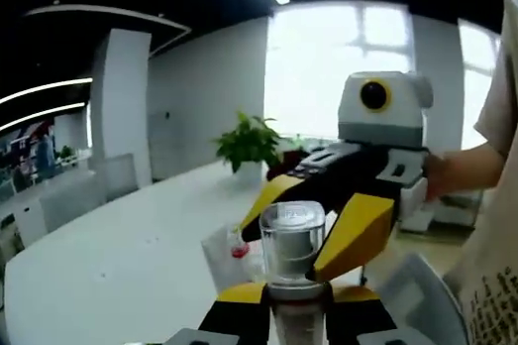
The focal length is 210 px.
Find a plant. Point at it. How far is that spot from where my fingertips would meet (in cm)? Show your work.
Where the fingertips would meet: at (286, 273), depth ≈ 12.4 cm
Plant: at (253, 142), depth ≈ 99.1 cm
Ahead = object depth − fingertip depth = 99.1 − 12.4 = 86.7 cm
Right of the fingertips ≈ -17.9 cm
Down from the fingertips ≈ -29.4 cm
Total distance = √(ahead² + right² + down²) = √(86.7² + (-17.9)² + (-29.4)²) = 93.3 cm
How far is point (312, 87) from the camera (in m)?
2.10
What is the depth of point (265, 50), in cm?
206.1
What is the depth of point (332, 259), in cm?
7.4
